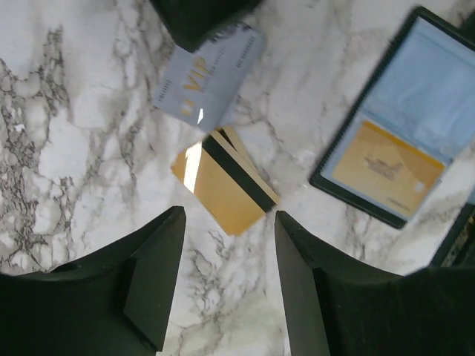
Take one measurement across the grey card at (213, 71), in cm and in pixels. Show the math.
Actual size ≈ 5.9 cm
Edges: (173, 52), (240, 85)
Size in the image = sqrt((240 - 173)^2 + (85 - 52)^2) = 75 px
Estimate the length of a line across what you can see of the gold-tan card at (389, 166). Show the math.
Actual size ≈ 5.4 cm
Edges: (372, 198), (404, 142)
Size in the image = sqrt((404 - 372)^2 + (198 - 142)^2) = 64 px
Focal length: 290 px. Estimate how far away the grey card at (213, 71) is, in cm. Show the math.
Distance from the camera = focal length * actual size / size in the image = 290 * 5.9 / 75 = 22.8 cm
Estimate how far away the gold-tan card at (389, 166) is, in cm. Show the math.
Distance from the camera = focal length * actual size / size in the image = 290 * 5.4 / 64 = 24.5 cm
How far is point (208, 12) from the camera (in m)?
0.134
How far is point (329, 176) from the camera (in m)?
0.253
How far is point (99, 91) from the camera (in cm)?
23.7
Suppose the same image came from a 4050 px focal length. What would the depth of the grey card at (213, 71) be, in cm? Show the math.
Distance from the camera = focal length * actual size / size in the image = 4050 * 5.9 / 75 = 318.6 cm
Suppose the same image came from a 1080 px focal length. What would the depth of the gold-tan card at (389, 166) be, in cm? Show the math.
Distance from the camera = focal length * actual size / size in the image = 1080 * 5.4 / 64 = 91.1 cm
